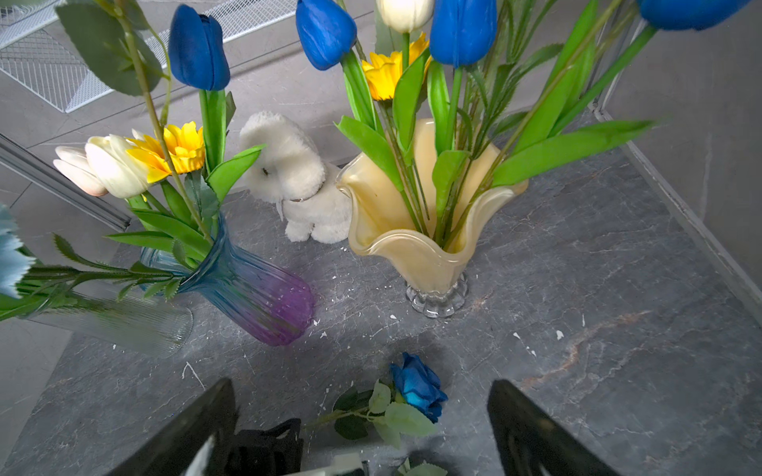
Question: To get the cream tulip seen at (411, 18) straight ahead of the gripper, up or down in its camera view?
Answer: Up.

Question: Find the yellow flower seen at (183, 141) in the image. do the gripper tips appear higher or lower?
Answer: Lower.

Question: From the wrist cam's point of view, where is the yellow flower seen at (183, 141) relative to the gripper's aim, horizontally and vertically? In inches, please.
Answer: Left by 6.3 inches / up by 2.2 inches.

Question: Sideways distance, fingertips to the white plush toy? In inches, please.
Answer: Left by 4.1 inches.

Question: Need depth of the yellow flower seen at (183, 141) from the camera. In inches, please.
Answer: 9.0 inches.

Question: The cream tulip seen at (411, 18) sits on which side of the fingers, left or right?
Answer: Right.

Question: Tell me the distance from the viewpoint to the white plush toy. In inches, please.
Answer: 13.6 inches.

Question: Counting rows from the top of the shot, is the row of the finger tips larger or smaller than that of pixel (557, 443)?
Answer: Smaller.

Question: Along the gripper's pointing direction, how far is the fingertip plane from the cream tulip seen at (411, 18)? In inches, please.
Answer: 4.5 inches.

